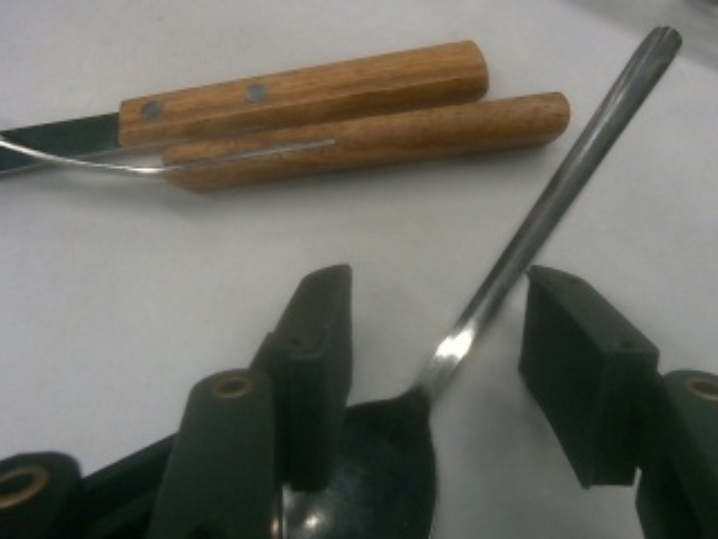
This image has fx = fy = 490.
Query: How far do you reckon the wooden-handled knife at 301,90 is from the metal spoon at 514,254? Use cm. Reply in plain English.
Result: Estimated: 6.9 cm.
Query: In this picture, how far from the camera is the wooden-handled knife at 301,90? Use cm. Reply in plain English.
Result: 12.8 cm or so.
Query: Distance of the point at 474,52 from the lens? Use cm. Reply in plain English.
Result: I'd estimate 12.9 cm.
